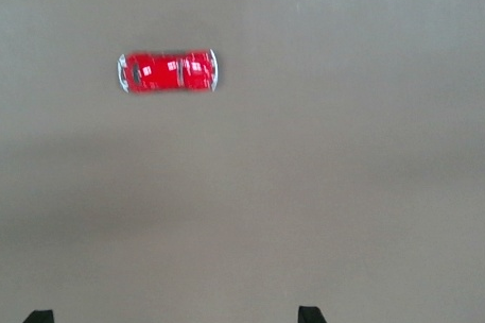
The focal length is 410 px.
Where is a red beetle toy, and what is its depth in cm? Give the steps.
Position in the image: (168, 72)
Opposite edges: (118, 73), (217, 70)
Size in pixels = √((217 - 118)² + (73 - 70)²) = 99 px
Real size ≈ 11.9 cm
Distance from the camera = focal length · real size / size in pixels = 410 · 11.9 / 99 = 49.3 cm
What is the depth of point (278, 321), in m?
0.595
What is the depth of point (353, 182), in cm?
53.3
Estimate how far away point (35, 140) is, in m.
0.521
